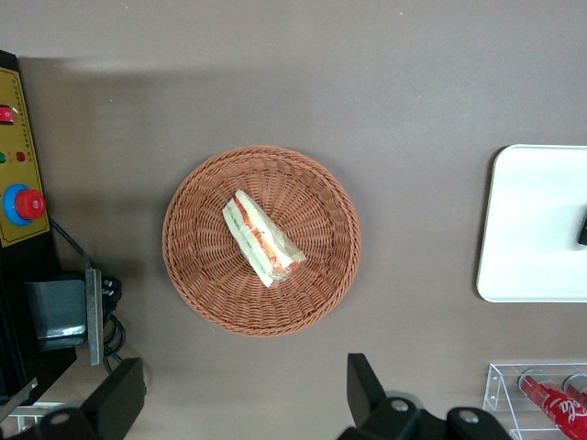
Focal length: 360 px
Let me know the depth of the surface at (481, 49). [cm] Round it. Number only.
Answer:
52
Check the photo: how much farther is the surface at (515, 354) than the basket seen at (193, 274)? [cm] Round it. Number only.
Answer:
9
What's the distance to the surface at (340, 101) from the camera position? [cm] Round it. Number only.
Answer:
53
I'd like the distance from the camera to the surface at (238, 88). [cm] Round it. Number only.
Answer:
53
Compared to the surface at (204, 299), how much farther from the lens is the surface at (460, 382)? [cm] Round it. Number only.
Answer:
10
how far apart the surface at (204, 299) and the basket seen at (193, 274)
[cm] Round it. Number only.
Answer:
4
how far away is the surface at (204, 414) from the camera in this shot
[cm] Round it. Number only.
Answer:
65
